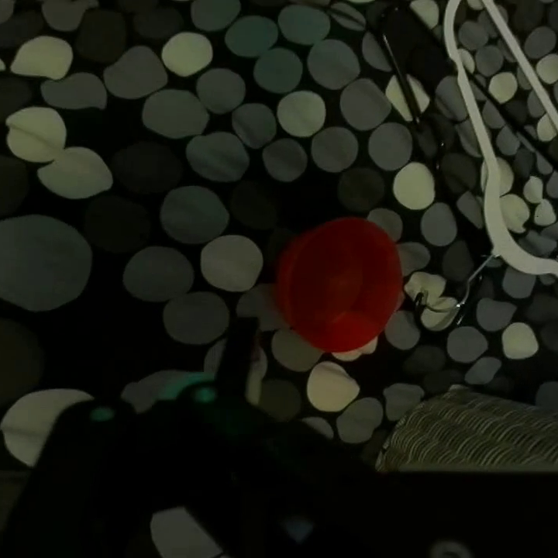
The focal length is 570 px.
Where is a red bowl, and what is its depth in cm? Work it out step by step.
Location: (340, 281)
Endpoints: (282, 315), (397, 257)
Span in the image = sqrt((397 - 282)^2 + (315 - 257)^2) = 129 px
Actual span ≈ 12.2 cm
Depth = focal length * actual span / span in the image = 570 * 12.2 / 129 = 53.9 cm
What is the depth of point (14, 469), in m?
0.46
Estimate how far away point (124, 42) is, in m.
0.51
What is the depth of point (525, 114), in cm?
56.3
